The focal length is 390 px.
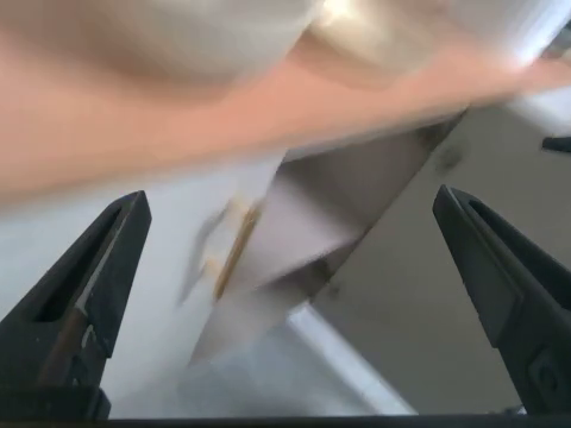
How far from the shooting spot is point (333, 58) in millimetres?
359

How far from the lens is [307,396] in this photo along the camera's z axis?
929 millimetres

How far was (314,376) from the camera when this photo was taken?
3.172 ft

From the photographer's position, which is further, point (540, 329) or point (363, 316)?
point (363, 316)

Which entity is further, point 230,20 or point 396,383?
point 396,383

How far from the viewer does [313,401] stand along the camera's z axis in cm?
92.8

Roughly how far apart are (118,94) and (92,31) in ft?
0.248

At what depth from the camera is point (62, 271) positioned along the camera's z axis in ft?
0.283

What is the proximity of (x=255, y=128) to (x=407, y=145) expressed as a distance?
0.478m

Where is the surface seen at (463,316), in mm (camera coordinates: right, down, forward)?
(307, 179, 682)

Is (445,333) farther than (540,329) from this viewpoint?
Yes

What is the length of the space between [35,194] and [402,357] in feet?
2.654

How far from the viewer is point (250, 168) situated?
0.261 metres

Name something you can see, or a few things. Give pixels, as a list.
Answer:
- bowl (159, 30)

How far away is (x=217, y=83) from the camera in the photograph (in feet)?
0.780

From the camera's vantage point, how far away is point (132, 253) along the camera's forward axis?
11.2cm

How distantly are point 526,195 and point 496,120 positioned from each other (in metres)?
0.112

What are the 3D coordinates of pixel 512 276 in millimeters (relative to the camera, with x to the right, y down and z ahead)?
(52, 15, 92)
